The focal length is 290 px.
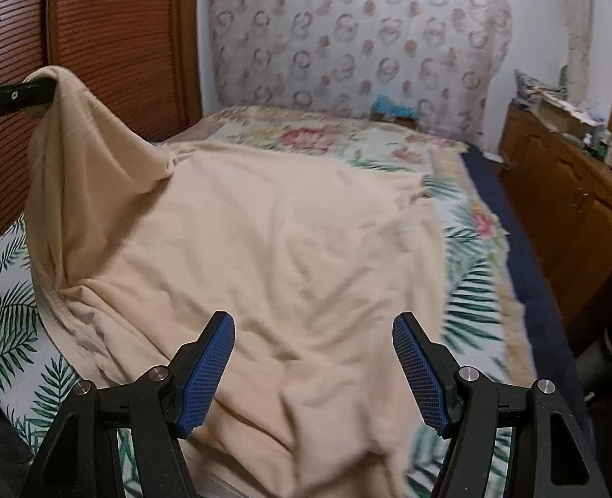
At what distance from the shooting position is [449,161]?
112.6 cm

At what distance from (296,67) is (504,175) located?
1701 mm

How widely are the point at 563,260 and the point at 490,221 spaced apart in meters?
0.647

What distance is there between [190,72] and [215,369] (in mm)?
1662

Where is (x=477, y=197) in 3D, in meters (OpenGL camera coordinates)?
(0.617, 0.182, -0.915)

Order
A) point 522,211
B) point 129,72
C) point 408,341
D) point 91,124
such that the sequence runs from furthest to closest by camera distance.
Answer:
point 522,211
point 129,72
point 91,124
point 408,341

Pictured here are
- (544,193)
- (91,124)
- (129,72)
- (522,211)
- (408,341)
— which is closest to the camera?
(408,341)

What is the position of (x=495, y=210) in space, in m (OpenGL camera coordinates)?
(0.664, 0.135, -0.866)

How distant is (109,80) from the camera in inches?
30.51

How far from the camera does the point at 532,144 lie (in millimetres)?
1284

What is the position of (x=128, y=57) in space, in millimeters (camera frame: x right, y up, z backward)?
(-719, 756, -816)

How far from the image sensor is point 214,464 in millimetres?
142

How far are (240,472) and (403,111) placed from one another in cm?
207.3

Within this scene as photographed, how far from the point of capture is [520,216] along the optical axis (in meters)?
1.429

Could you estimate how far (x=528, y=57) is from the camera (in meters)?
1.270

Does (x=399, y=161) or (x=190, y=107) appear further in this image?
(x=190, y=107)

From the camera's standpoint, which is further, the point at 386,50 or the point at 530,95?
the point at 386,50

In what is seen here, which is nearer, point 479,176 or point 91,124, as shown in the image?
point 91,124

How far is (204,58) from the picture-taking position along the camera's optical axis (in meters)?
1.914

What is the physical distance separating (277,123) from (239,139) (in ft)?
0.909

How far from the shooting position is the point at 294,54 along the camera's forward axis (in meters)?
1.792

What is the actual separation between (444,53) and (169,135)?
5.881ft

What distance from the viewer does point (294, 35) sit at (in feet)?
5.534
